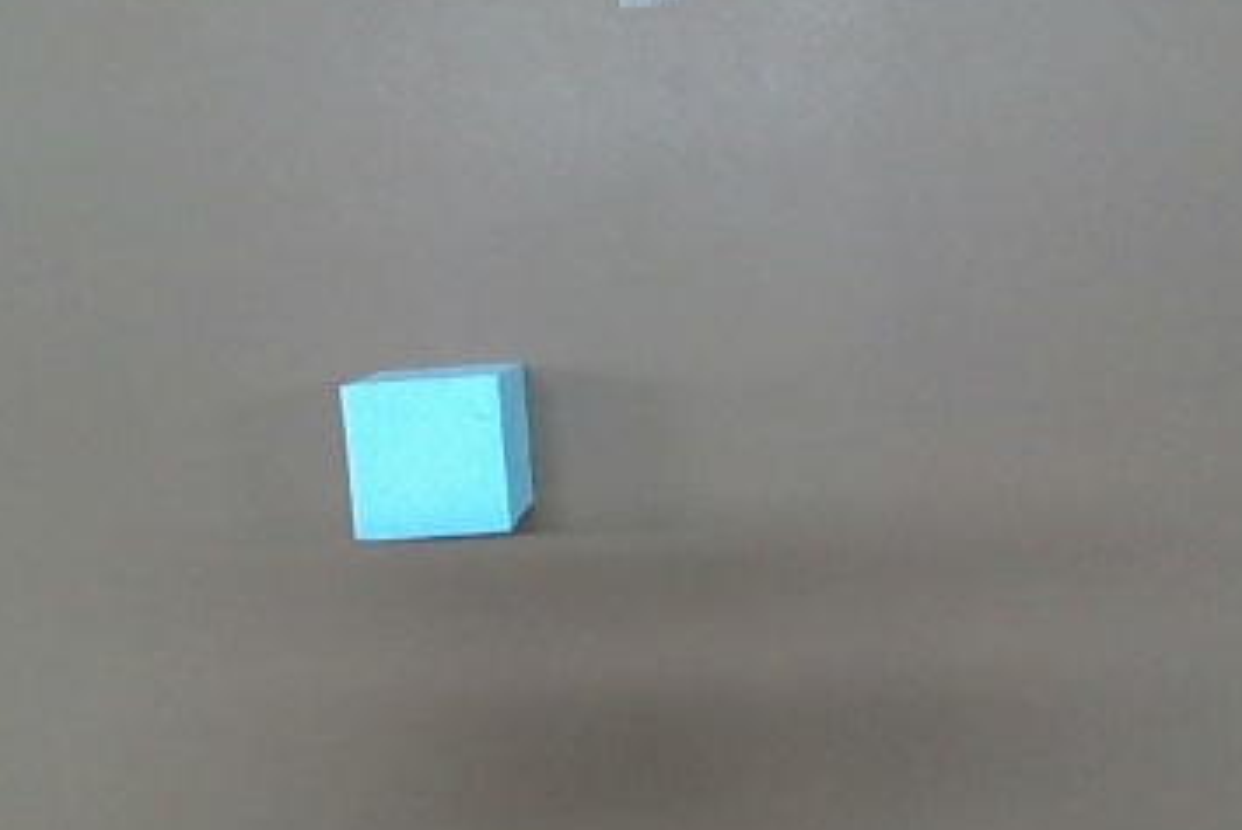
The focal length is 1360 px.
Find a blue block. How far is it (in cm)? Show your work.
Pixel: (439, 453)
Edges: (433, 368), (444, 536)
Span in pixels = √((444 − 433)² + (536 − 368)²) = 168 px
Physical span ≈ 6.5 cm
Depth = focal length × physical span / span in pixels = 1360 × 6.5 / 168 = 52.6 cm
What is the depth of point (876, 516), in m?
0.57
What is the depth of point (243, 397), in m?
0.58
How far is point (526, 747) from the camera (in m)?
0.59
